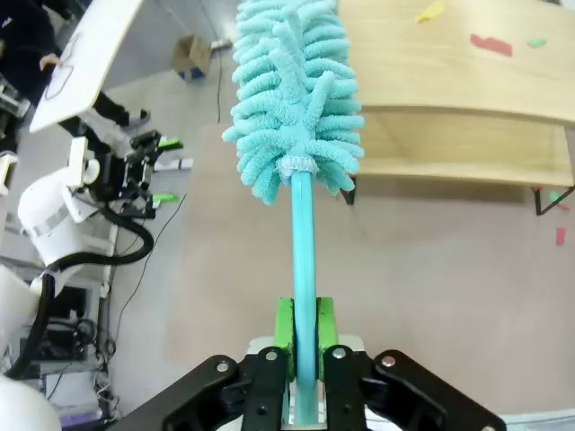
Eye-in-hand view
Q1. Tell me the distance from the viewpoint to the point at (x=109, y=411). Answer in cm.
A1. 169.9 centimetres.

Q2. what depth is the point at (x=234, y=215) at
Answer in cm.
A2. 71.7 centimetres.

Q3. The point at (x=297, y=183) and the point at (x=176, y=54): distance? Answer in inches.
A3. 93.0 inches.

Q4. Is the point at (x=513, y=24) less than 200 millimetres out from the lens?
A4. No.

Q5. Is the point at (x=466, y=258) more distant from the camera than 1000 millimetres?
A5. No.

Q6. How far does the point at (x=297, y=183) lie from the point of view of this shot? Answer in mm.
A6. 128 millimetres.

